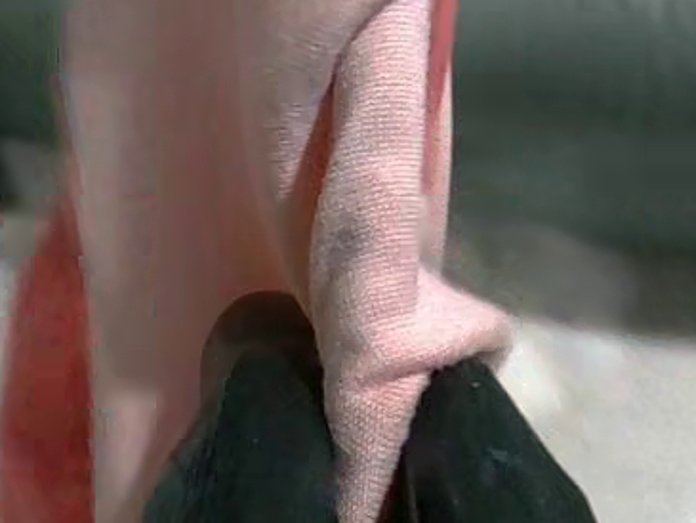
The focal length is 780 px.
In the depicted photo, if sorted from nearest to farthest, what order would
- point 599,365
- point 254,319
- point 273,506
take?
point 273,506 → point 254,319 → point 599,365

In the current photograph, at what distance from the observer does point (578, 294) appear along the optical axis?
0.910 m

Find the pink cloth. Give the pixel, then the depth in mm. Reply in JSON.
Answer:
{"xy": [372, 287], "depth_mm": 65}

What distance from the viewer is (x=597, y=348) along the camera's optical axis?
2.880ft

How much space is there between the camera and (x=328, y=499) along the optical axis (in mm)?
59

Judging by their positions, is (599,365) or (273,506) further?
(599,365)

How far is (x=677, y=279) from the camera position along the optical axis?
2.976ft

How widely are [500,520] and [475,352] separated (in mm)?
19

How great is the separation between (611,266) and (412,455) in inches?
35.80

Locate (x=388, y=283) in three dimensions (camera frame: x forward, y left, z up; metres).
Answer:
(0.065, -0.003, -0.002)

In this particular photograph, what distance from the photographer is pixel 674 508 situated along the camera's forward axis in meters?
0.786

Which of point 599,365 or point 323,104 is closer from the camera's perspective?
point 323,104

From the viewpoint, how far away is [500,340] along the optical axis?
0.080 meters

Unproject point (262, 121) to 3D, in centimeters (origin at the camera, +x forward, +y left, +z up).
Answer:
(7.2, 0.8, 1.3)

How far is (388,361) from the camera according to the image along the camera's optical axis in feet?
0.211

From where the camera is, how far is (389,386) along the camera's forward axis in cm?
6.5
